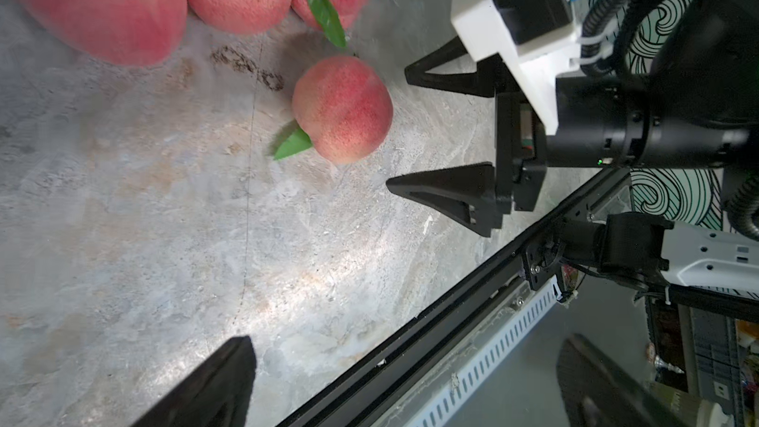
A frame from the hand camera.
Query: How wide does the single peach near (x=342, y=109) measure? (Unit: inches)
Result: It's about 2.8 in across.
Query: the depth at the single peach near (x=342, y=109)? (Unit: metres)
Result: It's roughly 0.234 m from the lens.
